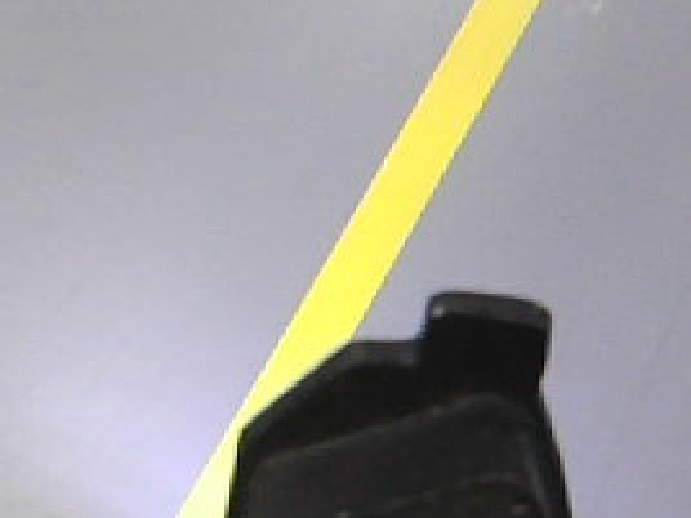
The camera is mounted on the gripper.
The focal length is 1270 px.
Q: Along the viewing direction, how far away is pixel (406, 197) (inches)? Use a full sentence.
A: The distance between the lens and pixel (406, 197) is 46.2 in.
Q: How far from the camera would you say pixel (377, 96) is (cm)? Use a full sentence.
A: In camera coordinates, pixel (377, 96) has a depth of 119.8 cm.
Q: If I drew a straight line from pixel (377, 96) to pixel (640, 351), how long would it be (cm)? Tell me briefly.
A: Straight-line distance, pixel (377, 96) to pixel (640, 351): 33.7 cm.
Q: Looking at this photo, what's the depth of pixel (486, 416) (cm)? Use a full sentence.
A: Pixel (486, 416) is at a depth of 11.5 cm.
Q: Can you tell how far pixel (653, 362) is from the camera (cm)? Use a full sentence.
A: In camera coordinates, pixel (653, 362) has a depth of 112.7 cm.
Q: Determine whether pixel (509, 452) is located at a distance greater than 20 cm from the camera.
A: No
